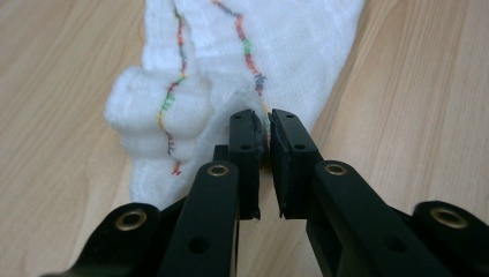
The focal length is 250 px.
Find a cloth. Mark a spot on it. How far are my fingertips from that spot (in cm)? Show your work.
Where the fingertips would meet: pixel (267, 152), depth ~ 11.2 cm
Cloth: pixel (240, 54), depth ~ 14.1 cm
Ahead = object depth - fingertip depth = 14.1 - 11.2 = 2.9 cm
Right of the fingertips ~ -1.2 cm
Down from the fingertips ~ -5.4 cm
Distance = sqrt(ahead**2 + right**2 + down**2) = sqrt(2.9**2 + (-1.2)**2 + (-5.4)**2) = 6.2 cm
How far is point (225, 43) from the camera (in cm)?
15.4
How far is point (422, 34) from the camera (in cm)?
15.9
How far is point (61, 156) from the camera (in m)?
0.15
